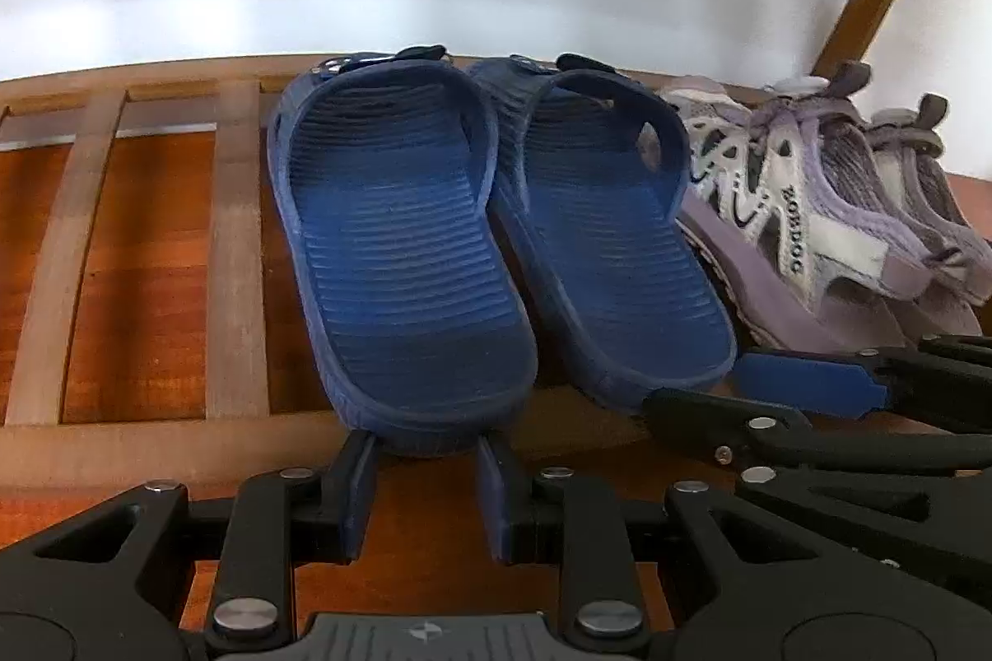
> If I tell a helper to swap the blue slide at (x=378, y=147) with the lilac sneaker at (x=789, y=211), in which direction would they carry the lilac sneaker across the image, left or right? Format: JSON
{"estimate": "left"}
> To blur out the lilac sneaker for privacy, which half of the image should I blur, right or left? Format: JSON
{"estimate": "right"}
